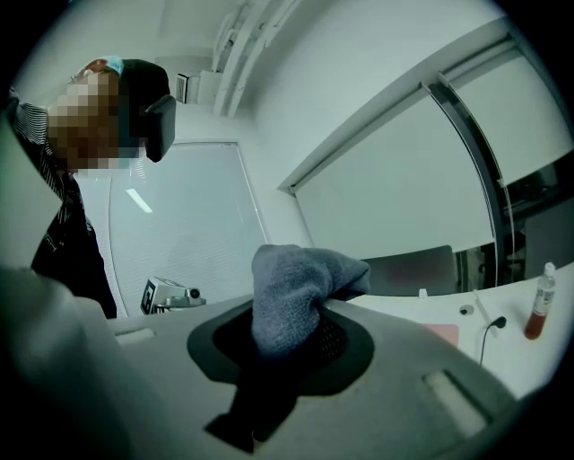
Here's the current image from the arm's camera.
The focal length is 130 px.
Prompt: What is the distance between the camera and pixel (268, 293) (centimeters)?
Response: Somewhere near 7.6 cm.

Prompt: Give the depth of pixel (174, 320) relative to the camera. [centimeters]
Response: Estimated at 5.0 cm.

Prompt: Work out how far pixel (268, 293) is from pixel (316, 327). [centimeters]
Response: roughly 3.6 cm

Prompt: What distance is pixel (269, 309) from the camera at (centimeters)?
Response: The depth is 7.2 cm.

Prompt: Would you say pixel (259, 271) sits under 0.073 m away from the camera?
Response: No

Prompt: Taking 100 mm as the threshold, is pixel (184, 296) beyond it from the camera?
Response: Yes

